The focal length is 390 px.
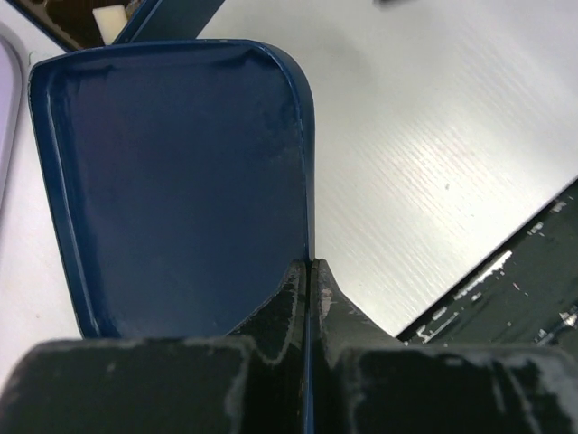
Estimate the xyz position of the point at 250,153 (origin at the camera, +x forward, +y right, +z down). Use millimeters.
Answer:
(145, -14, -23)

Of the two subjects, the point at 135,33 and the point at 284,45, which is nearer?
the point at 135,33

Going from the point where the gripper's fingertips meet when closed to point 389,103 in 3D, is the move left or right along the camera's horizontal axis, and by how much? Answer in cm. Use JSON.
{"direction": "right", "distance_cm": 5.6}

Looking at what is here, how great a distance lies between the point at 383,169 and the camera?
24.9cm

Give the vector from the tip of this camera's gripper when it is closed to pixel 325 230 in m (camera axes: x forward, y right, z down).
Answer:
(0.110, 0.016, -0.010)

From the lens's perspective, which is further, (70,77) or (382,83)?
(382,83)

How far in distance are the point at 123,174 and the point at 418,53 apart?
185 mm

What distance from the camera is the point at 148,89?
0.170m

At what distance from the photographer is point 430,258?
9.96 inches

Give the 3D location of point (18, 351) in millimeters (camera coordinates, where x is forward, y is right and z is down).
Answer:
(300, -200, 100)

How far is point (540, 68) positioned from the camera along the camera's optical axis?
0.229 metres

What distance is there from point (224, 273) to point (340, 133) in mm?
128

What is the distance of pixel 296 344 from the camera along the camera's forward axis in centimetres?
7.4

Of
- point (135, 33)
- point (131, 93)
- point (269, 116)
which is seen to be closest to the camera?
point (269, 116)

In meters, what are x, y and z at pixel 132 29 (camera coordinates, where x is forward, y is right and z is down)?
(0.207, -0.081, -0.097)

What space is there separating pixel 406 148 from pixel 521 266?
108mm

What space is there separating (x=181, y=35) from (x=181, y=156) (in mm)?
111

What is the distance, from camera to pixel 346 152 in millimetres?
251

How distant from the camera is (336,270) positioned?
26.2cm

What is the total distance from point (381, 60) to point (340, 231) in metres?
0.112

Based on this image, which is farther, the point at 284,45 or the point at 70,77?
the point at 284,45

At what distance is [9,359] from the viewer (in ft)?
0.991

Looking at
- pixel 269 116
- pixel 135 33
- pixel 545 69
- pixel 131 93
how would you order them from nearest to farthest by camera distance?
pixel 269 116, pixel 131 93, pixel 135 33, pixel 545 69

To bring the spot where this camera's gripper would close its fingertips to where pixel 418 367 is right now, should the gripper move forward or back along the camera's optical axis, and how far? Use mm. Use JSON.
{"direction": "back", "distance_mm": 117}

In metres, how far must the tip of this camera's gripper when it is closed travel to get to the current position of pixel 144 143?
0.095

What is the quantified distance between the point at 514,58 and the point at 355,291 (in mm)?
179

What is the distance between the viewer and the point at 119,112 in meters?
0.187
